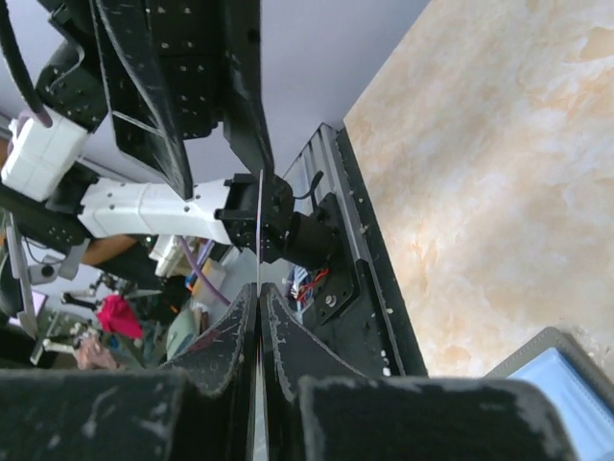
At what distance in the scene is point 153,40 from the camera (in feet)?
0.711

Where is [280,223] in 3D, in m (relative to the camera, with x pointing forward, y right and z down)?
(0.463, -0.030, -0.008)

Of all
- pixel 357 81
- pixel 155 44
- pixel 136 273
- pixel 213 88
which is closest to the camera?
pixel 155 44

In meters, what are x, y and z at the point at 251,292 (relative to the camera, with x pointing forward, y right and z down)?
(0.126, -0.017, 0.019)

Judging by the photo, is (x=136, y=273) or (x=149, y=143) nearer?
(x=149, y=143)

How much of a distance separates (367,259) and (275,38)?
404 mm

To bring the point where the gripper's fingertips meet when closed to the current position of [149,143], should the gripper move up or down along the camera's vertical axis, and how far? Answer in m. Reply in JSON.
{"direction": "up", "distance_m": 0.070}

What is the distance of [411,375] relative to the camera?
1.190 feet

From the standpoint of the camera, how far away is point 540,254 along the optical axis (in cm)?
29.7

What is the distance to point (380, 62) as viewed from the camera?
70.8 cm

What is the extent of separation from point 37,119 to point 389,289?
372 mm

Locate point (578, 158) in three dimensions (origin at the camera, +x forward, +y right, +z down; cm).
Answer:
(30.3, 18.8, -5.0)

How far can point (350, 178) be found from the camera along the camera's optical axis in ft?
1.990

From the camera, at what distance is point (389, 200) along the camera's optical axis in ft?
1.593

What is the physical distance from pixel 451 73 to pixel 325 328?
0.321 metres

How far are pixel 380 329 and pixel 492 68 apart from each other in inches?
10.92

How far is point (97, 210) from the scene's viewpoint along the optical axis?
18.88 inches

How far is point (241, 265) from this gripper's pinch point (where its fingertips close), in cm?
69.2

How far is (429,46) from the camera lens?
0.545 m

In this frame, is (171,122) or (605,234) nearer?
(171,122)

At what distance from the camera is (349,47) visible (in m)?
0.686

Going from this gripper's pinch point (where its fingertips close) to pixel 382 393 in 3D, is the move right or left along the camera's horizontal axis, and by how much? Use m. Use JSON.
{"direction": "right", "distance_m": 0.023}

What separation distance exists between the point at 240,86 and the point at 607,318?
24.0cm

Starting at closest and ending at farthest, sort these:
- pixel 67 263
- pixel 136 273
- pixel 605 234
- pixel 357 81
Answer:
pixel 605 234 < pixel 357 81 < pixel 67 263 < pixel 136 273

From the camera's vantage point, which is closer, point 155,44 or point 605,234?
point 155,44

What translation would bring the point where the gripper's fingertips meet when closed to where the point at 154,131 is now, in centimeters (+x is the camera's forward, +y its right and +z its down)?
(6.0, -6.2, -7.3)

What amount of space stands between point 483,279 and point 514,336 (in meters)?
0.053
